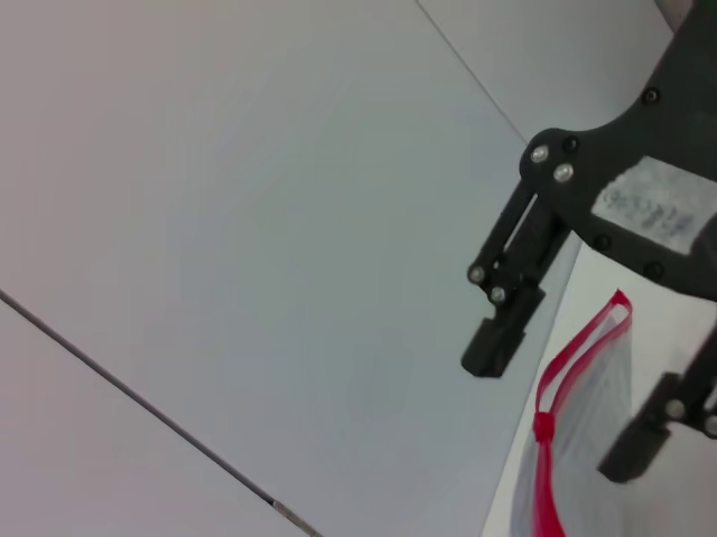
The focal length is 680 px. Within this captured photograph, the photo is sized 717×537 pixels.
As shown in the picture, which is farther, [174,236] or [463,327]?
[463,327]

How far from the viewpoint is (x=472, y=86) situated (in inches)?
23.89

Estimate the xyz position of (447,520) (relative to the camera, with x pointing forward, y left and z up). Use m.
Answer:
(0.474, -0.066, -0.172)

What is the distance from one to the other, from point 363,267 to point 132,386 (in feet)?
0.59

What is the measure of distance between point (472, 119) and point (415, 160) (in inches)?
3.76

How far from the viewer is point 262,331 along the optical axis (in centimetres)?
40.6

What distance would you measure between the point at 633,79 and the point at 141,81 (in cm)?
65.5

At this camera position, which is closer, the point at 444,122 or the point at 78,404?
the point at 78,404

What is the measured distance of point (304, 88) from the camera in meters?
0.47

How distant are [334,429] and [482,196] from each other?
25.6cm

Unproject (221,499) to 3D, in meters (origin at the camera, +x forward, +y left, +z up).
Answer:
(0.368, 0.070, -0.123)

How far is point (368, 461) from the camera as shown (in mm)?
439

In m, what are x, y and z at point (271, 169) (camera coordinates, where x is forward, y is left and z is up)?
(0.435, 0.051, 0.065)

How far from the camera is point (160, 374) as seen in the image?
36.0 cm

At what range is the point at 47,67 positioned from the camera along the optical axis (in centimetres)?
35.2

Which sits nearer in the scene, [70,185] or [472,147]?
[70,185]

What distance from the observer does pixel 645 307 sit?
535 millimetres

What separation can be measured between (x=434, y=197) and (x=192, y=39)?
219 millimetres

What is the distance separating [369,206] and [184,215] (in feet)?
0.48

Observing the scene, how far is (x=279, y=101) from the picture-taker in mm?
451

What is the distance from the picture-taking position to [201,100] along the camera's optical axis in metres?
0.41
